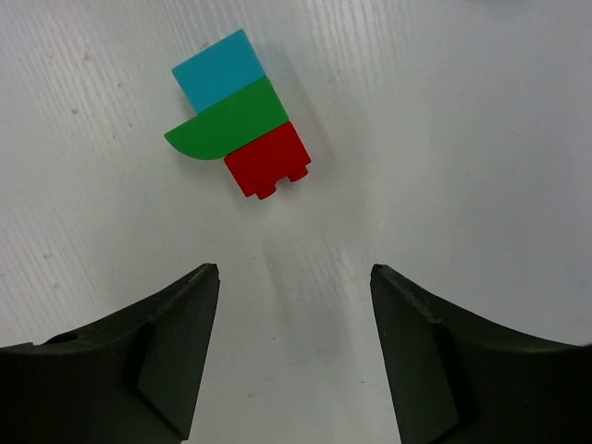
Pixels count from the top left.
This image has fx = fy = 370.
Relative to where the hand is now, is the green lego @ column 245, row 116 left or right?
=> Left
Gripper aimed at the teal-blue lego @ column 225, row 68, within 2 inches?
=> No
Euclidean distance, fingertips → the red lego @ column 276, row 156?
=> 1.9 inches
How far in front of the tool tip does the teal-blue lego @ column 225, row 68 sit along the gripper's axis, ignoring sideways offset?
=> 2.0 inches
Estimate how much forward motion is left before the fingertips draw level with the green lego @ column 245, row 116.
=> 1.7 inches
